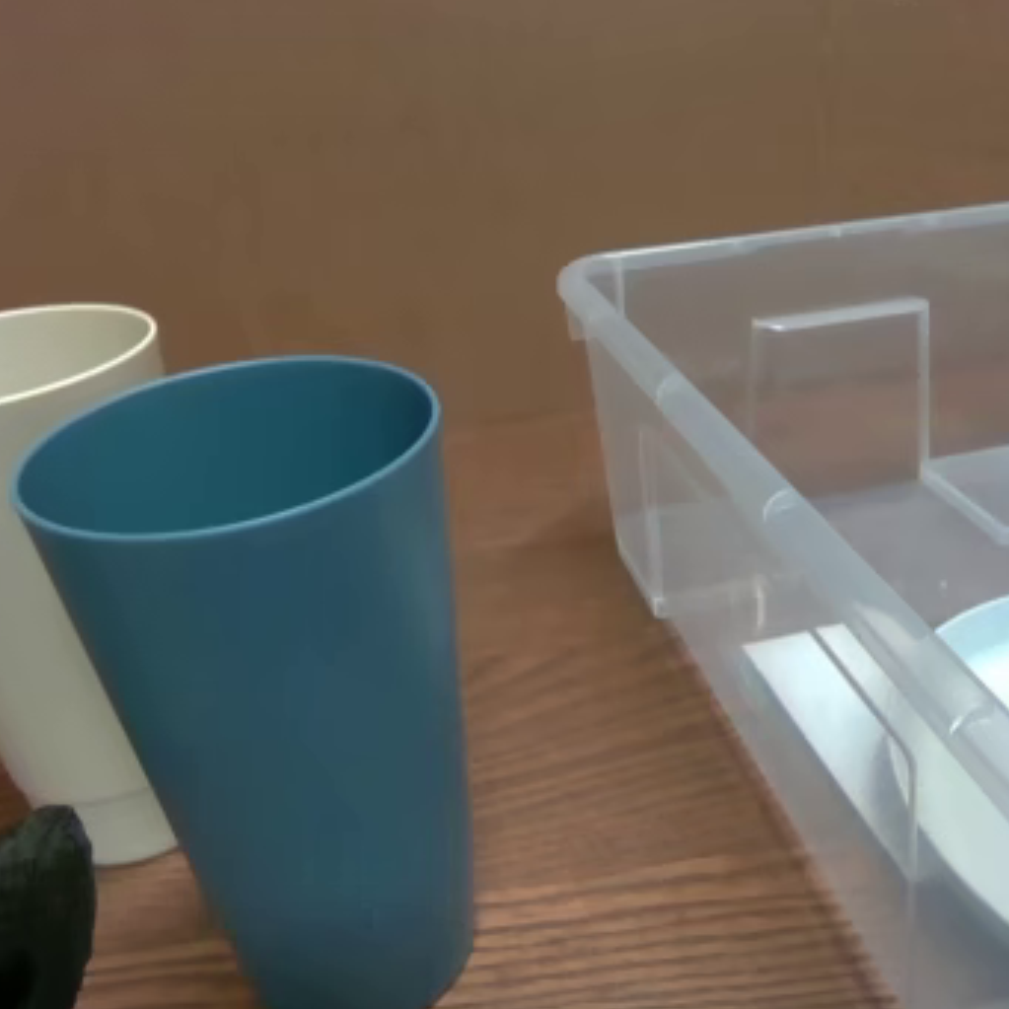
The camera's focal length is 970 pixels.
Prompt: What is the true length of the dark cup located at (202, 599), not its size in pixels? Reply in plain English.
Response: Around 17.5 cm long.

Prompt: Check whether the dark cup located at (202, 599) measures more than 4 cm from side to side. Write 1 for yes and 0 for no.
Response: 1

